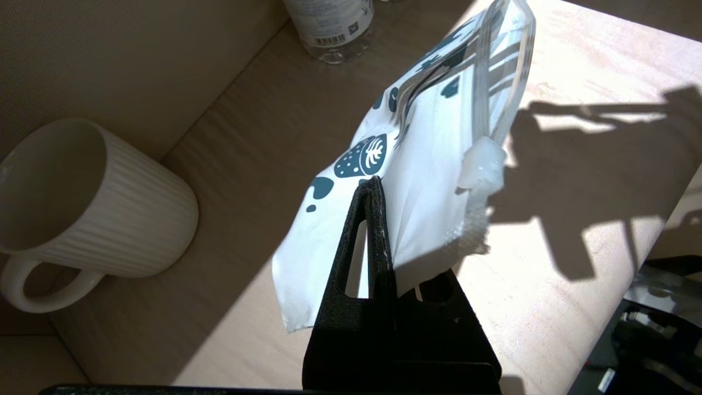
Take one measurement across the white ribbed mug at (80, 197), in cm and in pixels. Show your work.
Physical size ≈ 10.9 cm
Edge pixels: (53, 122), (108, 274)
Size in pixels = √((108 − 53)² + (274 − 122)²) = 162 px
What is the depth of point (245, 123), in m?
0.33
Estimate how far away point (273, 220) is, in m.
0.29
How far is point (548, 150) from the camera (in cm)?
26.0
